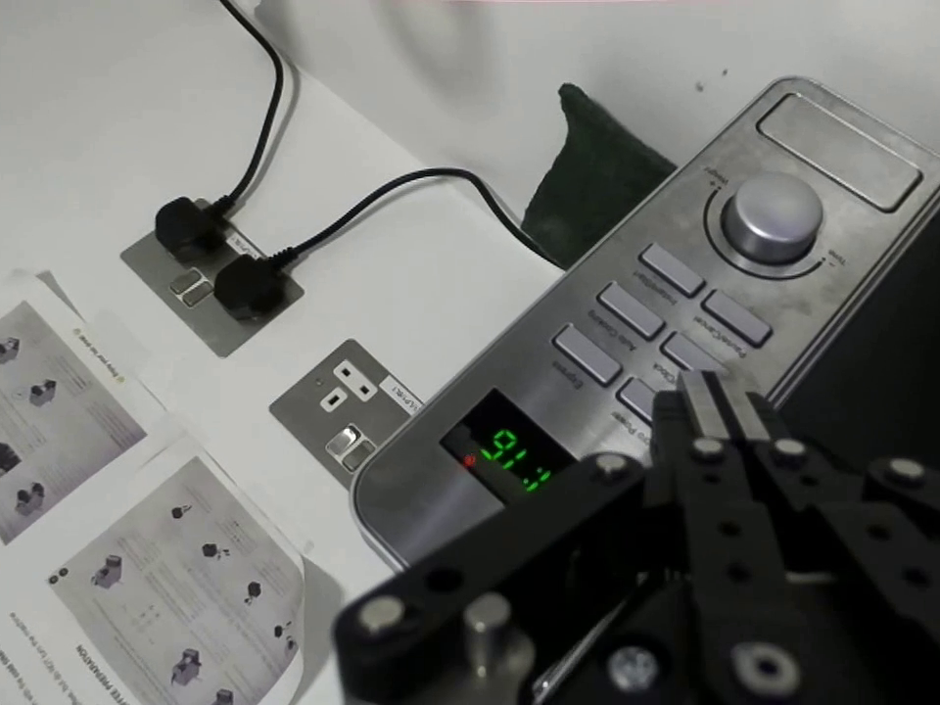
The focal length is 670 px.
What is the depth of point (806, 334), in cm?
21.8
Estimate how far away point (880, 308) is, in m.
0.22
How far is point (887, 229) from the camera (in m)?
0.24
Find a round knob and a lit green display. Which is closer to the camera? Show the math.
Round knob: at (774, 217), depth ≈ 22.5 cm
Lit green display: at (509, 446), depth ≈ 19.9 cm
Compare the depths: 19.9 < 22.5
Closer: lit green display
